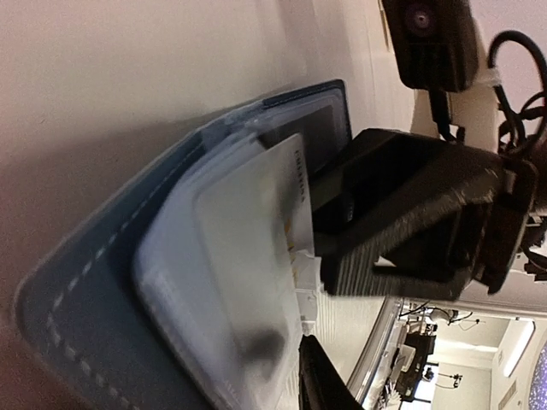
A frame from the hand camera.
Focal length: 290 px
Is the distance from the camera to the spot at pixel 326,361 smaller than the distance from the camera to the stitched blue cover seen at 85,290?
no
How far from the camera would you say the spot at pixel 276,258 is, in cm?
The camera sees the spot at pixel 276,258 at a depth of 9.8 centimeters.
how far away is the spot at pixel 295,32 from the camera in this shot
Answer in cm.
The distance from the camera to the spot at pixel 295,32 is 12.2 centimeters.
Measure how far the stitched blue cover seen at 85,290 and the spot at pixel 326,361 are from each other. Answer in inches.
The stitched blue cover seen at 85,290 and the spot at pixel 326,361 are 2.6 inches apart.
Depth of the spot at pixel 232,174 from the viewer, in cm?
The z-distance from the camera to the spot at pixel 232,174 is 7.7 centimeters.
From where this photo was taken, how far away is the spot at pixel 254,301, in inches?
Along the camera's viewing axis, the spot at pixel 254,301 is 3.5 inches out.
